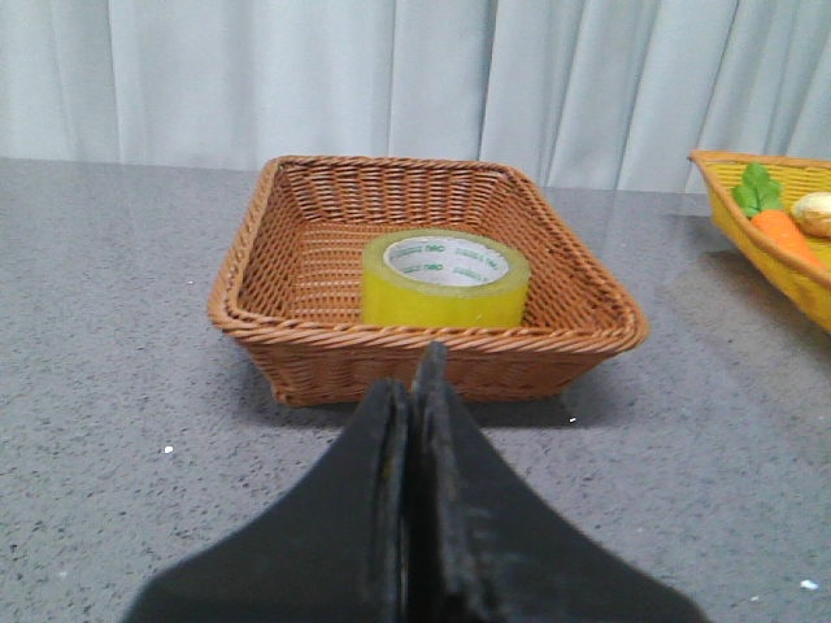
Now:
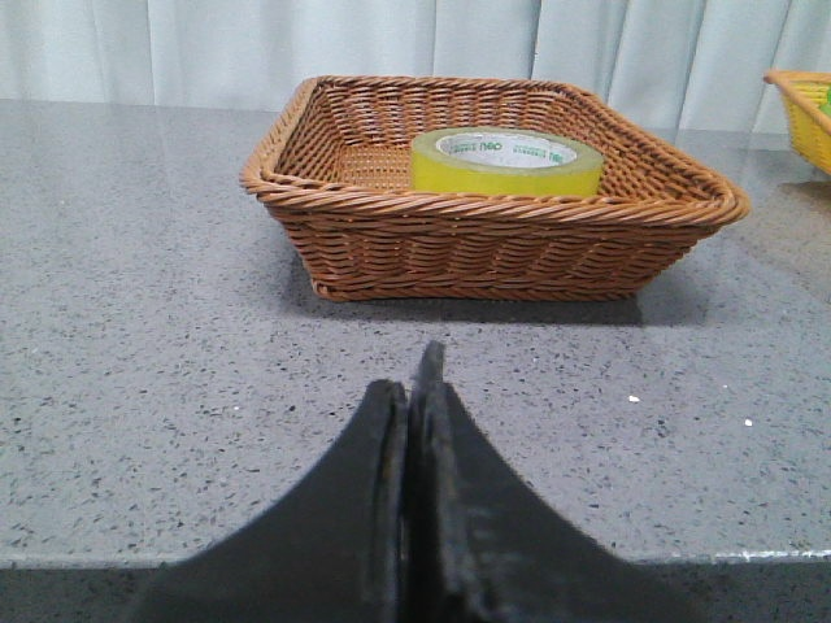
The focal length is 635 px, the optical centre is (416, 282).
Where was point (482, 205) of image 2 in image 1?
[419, 340]
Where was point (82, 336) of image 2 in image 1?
[65, 453]
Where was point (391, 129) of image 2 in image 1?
[348, 204]
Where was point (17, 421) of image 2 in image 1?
[14, 549]
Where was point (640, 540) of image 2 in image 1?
out of view
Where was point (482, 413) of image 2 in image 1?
hidden
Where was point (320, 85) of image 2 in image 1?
[281, 165]
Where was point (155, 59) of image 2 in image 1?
[121, 121]
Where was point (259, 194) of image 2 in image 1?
[225, 330]
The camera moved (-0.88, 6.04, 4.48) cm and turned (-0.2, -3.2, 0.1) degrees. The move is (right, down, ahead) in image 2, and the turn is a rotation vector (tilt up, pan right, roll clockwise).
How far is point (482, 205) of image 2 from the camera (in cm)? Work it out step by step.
Same point in image 1: (419, 340)
Lens distortion: small
With the camera's turn undone = (419, 340) rotated by (0.2, 3.2, -0.1) degrees = (455, 338)
Disparity in y = 338 - 205 = 133 px
Pixels from centre = 338 - 282 = 56 px
Depth = (focal length × move down - pixels from centre × move ahead) / disparity = (635 × 6.04 - 56 × 4.48) / 133 = (3835.4 - 250.88) / 133 = 3584.52 / 133 = 27.0 cm
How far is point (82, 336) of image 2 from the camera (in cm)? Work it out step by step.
Same point in image 1: (65, 453)
Lens distortion: small
With the camera's turn undone = (65, 453) rotated by (0.2, 3.2, -0.1) degrees = (111, 446)
Disparity in y = 446 - 336 = 110 px
Pixels from centre = 446 - 282 = 164 px
Depth = (focal length × move down - pixels from centre × move ahead) / disparity = (635 × 6.04 - 164 × 4.48) / 110 = (3835.4 - 734.72) / 110 = 3100.68 / 110 = 28.2 cm
